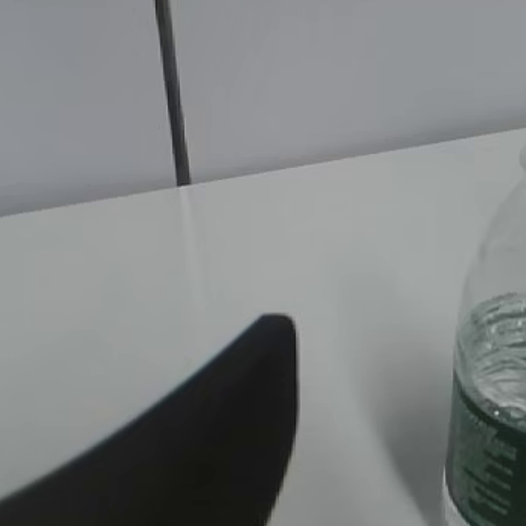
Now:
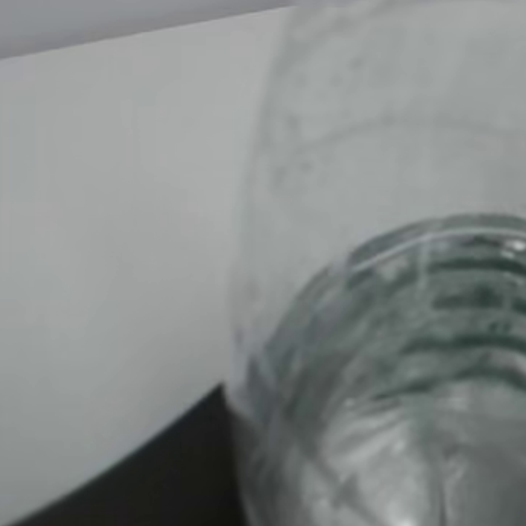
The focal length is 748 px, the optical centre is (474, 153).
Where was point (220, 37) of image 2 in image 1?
[402, 168]
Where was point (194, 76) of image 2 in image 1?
[388, 195]
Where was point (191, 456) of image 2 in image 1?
on the gripper
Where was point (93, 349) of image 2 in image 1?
[348, 350]
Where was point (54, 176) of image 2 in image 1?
[316, 254]
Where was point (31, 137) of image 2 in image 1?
[300, 230]
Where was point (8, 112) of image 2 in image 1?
[285, 212]
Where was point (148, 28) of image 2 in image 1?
[356, 158]
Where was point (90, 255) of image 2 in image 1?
[341, 301]
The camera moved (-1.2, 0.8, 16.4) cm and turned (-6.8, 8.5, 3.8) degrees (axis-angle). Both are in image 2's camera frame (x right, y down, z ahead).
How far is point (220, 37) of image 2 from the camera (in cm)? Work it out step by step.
Match in image 1: (402, 168)
Lens distortion: small
Corrected for the turn = (402, 168) rotated by (6.8, -8.5, -3.8) degrees = (285, 87)
Parallax in x = 285 - 220 = 65 px
Pixels from centre = 285 - 474 = -189 px
Depth = (focal length · move right - pixels from centre · move ahead) / parallax = (748 · (-1.2) - (-189) · 16.4) / 65 = (-897.6 - (-3099.6)) / 65 = 2202 / 65 = 33.9 cm
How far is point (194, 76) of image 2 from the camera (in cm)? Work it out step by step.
Match in image 1: (388, 195)
Lens distortion: small
Corrected for the turn = (388, 195) rotated by (6.8, -8.5, -3.8) degrees = (273, 115)
Parallax in x = 273 - 194 = 79 px
Pixels from centre = 273 - 474 = -201 px
Depth = (focal length · move right - pixels from centre · move ahead) / parallax = (748 · (-1.2) - (-201) · 16.4) / 79 = (-897.6 - (-3296.4)) / 79 = 2398.8 / 79 = 30.4 cm
